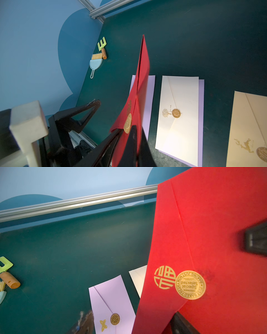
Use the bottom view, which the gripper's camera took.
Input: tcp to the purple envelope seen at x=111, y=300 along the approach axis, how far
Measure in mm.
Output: 131 mm
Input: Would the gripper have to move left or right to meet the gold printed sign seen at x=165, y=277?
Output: right
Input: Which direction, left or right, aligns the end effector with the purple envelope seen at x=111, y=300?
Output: left
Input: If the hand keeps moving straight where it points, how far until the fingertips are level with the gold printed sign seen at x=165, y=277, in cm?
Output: 2.1 cm
